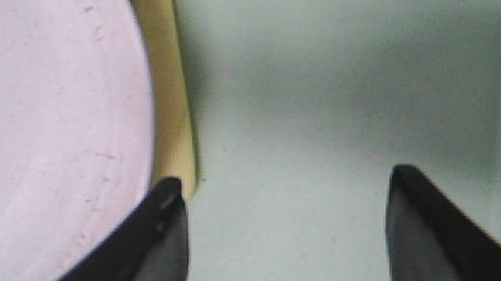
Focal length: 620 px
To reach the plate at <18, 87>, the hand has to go left.
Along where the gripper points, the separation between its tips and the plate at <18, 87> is 96 millimeters.
